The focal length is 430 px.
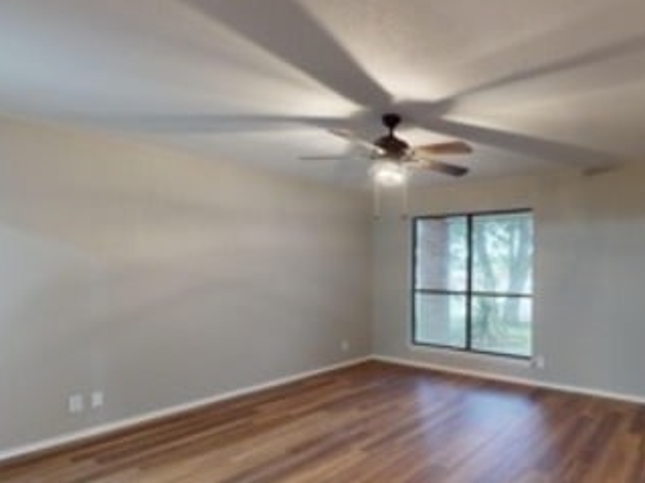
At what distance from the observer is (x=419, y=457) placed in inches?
113

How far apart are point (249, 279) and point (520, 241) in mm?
3043

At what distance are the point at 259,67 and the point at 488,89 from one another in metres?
1.22

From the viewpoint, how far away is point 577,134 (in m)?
2.94

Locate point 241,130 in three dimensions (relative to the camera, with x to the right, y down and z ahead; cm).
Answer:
(-51, -82, 363)

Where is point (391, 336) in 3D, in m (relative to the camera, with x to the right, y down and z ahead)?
(1.01, 1.33, 5.88)

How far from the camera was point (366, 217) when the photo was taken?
6.10 metres

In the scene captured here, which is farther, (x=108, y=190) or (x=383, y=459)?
(x=108, y=190)

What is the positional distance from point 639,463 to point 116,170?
4598 millimetres

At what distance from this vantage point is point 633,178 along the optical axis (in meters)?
3.60

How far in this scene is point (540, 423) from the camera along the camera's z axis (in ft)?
10.5

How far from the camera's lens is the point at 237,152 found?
4415 millimetres

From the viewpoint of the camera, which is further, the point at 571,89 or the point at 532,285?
the point at 532,285

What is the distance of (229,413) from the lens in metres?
4.25

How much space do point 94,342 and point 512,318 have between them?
3994 millimetres

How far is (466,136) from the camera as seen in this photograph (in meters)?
3.24

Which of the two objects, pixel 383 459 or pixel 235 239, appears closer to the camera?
pixel 383 459

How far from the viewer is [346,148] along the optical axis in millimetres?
3948

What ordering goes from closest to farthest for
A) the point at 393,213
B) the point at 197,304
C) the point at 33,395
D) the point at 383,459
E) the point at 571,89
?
the point at 571,89 < the point at 383,459 < the point at 33,395 < the point at 197,304 < the point at 393,213

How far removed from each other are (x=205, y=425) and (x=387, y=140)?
285 cm

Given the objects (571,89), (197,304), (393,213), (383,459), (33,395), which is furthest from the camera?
(393,213)

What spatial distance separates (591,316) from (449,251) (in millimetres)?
2015

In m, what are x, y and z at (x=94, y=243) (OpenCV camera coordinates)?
(-1.66, 0.05, 4.07)
